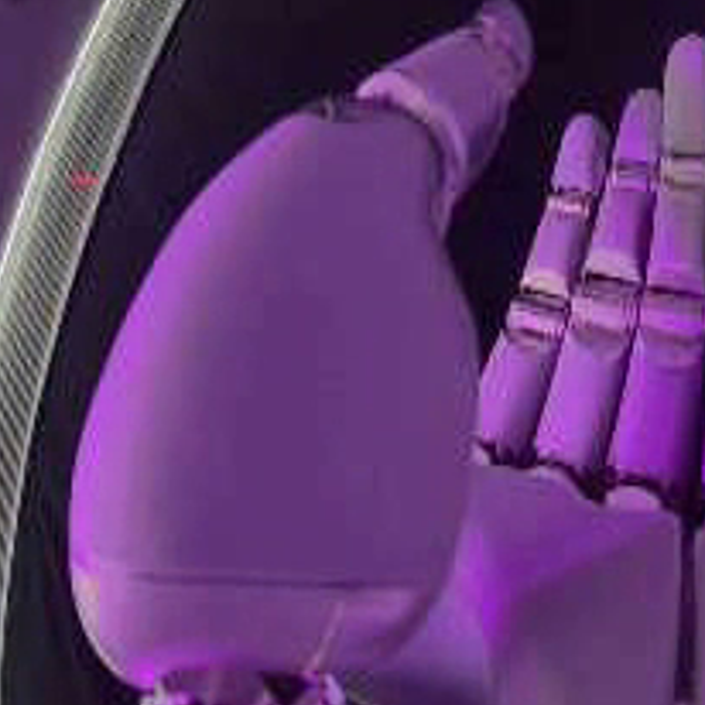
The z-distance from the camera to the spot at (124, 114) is 126 centimeters.
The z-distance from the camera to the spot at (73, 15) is 109 centimeters.
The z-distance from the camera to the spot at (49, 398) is 122 centimeters.
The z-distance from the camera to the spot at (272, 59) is 96 centimeters.
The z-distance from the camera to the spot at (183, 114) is 113 centimeters.
